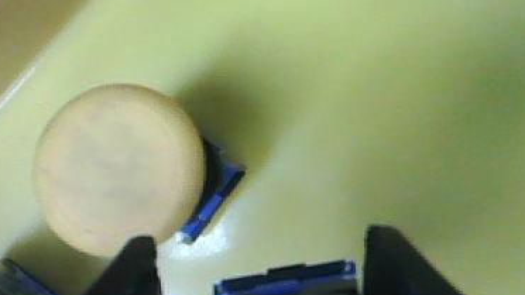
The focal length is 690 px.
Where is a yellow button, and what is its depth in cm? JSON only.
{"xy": [117, 175], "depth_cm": 15.0}
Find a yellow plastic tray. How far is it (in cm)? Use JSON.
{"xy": [428, 14], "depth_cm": 22.6}
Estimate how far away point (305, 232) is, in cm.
22.1
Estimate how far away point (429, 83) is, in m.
0.223
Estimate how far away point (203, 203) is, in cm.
19.1
